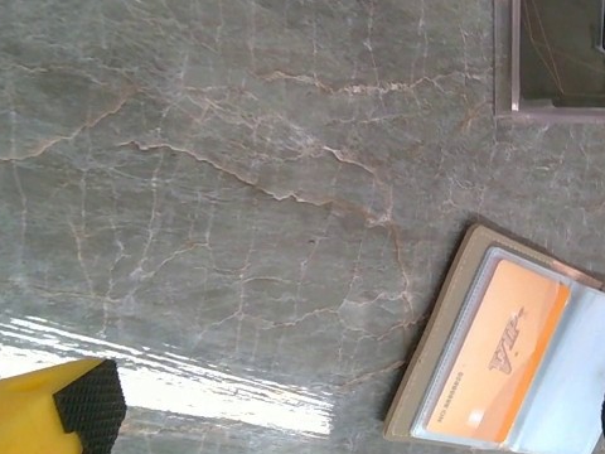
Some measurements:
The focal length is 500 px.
How far must the jaws travel forward to reach the level of the orange credit card at (501, 352)? Report lengths in centimeters.
Answer:
Around 11.4cm forward.
left or right for the card holder at (439, 331)
Answer:
For the card holder at (439, 331), it's right.
How far should you strafe to line up with the orange credit card at (501, 352)? Report lengths in centimeters.
Answer:
6.6cm to the right, roughly.
